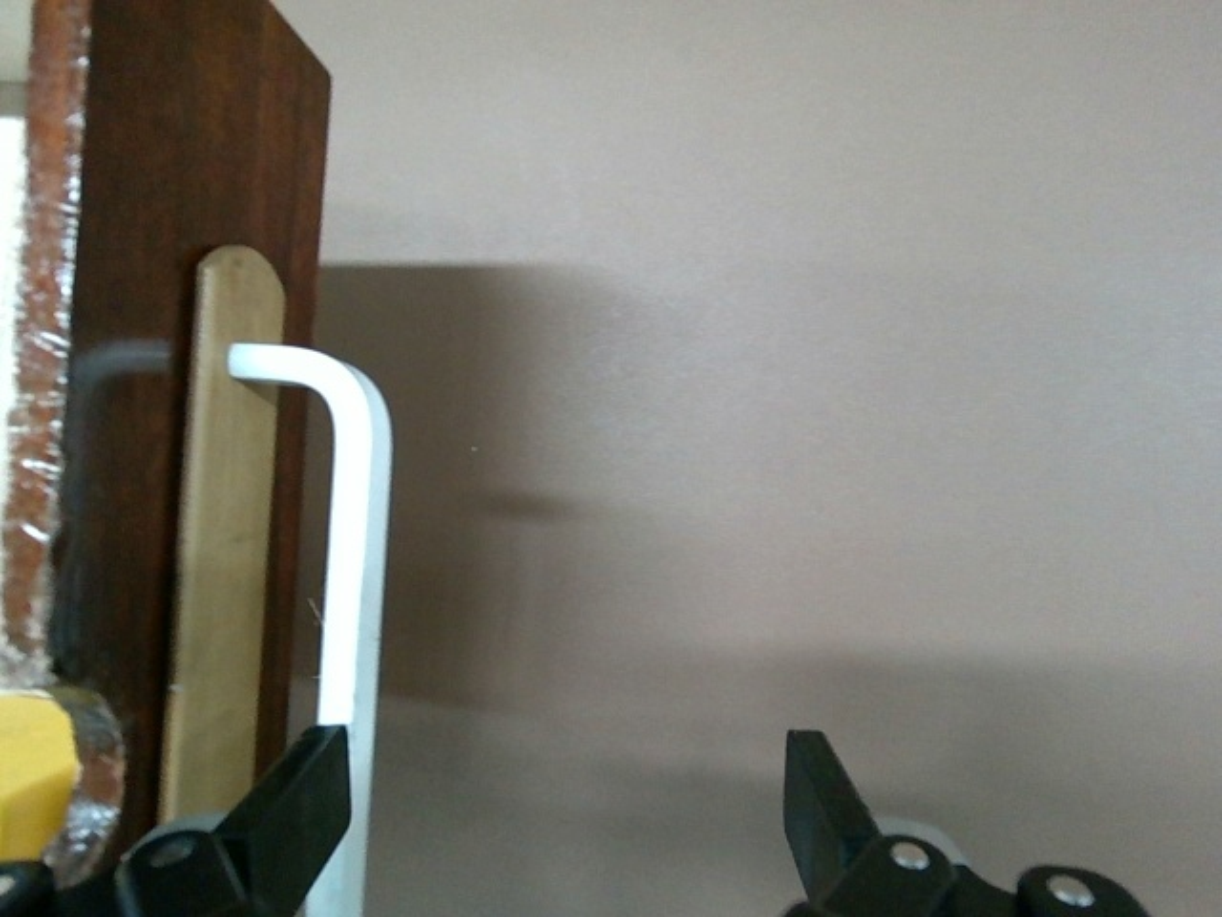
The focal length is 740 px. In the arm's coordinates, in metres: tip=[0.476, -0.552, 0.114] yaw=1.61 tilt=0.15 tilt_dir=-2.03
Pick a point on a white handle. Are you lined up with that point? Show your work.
White handle: at (354, 400)
Going straight down, the gripper lands at: (634, 622)
Offset right in the picture ≈ -0.041 m
Offset up in the picture ≈ 0.078 m
Picture right, in the arm's axes = (cos(yaw), sin(yaw)) = (cos(1.61), sin(1.61)) = (-0.039, 0.999)
Picture up, in the arm's axes = (-sin(yaw), cos(yaw)) = (-0.999, -0.039)
Move = offset right × picture right + offset up × picture up = -0.041 × (-0.039, 0.999) + 0.078 × (-0.999, -0.039) = (-0.076, -0.044) m
Target = tip + move = (0.476, -0.552) + (-0.076, -0.044) = (0.400, -0.596) m
Length of the move = √((-0.076)² + (-0.044)²) = 0.088 m
Lined up (within 0.02 m)? 0.088 ≥ 0.02, so no
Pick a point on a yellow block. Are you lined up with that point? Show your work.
Yellow block: at (41, 765)
Going straight down, the gripper lands at: (634, 622)
Offset right in the picture ≈ -0.115 m
Offset up in the picture ≈ -0.001 m
Picture right, in the arm's axes = (cos(yaw), sin(yaw)) = (cos(1.61), sin(1.61)) = (-0.039, 0.999)
Picture up, in the arm's axes = (-sin(yaw), cos(yaw)) = (-0.999, -0.039)
Move = offset right × picture right + offset up × picture up = -0.115 × (-0.039, 0.999) + (-0.001) × (-0.999, -0.039) = (0.005, -0.115) m
Target = tip + move = (0.476, -0.552) + (0.005, -0.115) = (0.481, -0.667) m
Length of the move = √(0.005² + (-0.115)²) = 0.115 m
Lined up (within 0.02 m)? 0.115 ≥ 0.02, so no
